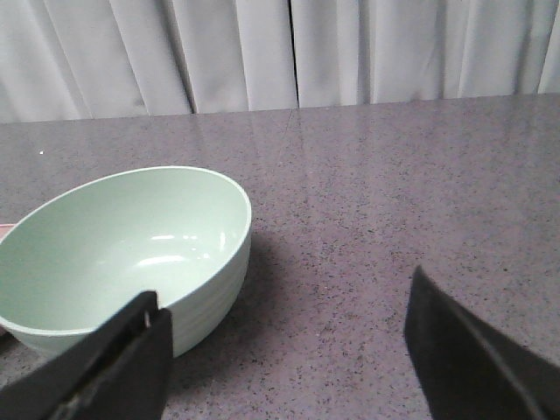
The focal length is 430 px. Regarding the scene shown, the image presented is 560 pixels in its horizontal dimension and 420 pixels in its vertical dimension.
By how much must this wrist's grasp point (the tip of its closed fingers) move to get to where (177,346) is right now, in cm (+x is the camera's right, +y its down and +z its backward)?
(-7.1, 6.7, -17.6)

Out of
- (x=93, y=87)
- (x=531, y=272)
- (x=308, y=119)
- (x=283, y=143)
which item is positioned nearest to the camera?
(x=531, y=272)

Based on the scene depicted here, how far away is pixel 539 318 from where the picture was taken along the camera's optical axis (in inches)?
13.30

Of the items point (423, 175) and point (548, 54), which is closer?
point (423, 175)

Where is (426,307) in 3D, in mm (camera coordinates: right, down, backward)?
(34, 25, -100)

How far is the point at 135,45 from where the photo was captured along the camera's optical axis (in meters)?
0.733

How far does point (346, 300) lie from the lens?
0.375 m

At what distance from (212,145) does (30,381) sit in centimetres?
61.5

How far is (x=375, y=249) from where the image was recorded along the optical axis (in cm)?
42.7

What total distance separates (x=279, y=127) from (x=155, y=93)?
24.9cm

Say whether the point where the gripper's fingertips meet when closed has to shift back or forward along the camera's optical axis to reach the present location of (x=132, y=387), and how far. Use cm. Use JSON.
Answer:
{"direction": "back", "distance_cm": 2.5}

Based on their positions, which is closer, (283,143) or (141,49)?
(283,143)

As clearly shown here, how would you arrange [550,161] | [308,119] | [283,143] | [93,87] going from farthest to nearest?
[93,87] → [308,119] → [283,143] → [550,161]

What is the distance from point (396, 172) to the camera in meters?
0.546

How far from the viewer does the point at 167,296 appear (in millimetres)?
393

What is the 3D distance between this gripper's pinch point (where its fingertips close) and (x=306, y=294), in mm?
276

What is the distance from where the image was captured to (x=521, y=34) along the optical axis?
2.152ft

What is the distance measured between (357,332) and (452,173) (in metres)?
0.275

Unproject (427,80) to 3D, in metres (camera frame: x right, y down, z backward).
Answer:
(0.247, -0.196, -0.715)

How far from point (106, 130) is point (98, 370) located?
0.763 m

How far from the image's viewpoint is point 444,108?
692 millimetres

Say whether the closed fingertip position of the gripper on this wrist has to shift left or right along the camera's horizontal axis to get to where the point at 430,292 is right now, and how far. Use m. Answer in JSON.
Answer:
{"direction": "right", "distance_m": 0.034}

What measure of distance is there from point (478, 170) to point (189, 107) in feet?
1.663

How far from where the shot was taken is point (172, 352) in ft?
0.390

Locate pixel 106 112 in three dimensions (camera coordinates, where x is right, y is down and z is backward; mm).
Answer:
(-324, -166, -822)

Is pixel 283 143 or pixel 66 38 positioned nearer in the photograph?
pixel 283 143
